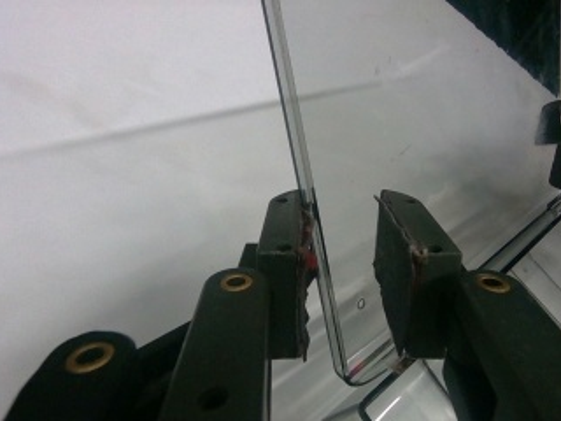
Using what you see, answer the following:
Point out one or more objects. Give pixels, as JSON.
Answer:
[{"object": "clear lid", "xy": [426, 132]}]

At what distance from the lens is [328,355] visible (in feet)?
0.509

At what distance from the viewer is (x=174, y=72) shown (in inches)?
8.94

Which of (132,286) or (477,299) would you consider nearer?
(477,299)

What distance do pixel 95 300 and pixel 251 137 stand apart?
115 millimetres

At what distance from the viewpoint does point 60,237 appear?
0.153m

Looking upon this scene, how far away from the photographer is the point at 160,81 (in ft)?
0.720

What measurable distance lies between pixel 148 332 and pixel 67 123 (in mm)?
108

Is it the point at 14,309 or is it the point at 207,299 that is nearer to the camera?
the point at 207,299

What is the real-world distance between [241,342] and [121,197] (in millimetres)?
133

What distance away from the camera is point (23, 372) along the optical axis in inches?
4.92

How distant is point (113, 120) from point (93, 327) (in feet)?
0.340

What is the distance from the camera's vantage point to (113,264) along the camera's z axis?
15.3cm

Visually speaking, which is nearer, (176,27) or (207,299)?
(207,299)

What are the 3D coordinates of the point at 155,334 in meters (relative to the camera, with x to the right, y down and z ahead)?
(-0.045, 0.045, 0.142)

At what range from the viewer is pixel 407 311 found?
74mm

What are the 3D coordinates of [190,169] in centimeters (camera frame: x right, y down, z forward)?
(-4.4, -2.0, 19.0)

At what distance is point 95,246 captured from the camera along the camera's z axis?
6.09 inches
